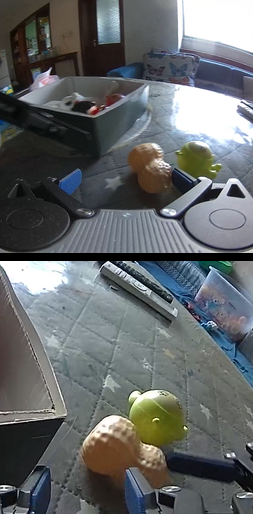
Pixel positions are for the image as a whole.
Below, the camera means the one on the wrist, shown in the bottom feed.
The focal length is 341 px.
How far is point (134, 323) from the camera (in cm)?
50.1
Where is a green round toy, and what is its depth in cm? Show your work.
Location: (158, 416)
Edges: (150, 390), (162, 445)
Span in the image = √((162 - 150)² + (445 - 390)²) = 56 px
Real span ≈ 5.0 cm
Distance = focal length × real span / span in the image = 341 × 5.0 / 56 = 30.4 cm
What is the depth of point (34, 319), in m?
0.368
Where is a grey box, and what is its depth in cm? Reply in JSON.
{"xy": [13, 309], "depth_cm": 23.0}
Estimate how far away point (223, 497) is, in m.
0.319
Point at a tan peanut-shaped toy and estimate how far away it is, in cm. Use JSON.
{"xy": [123, 448], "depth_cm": 23.6}
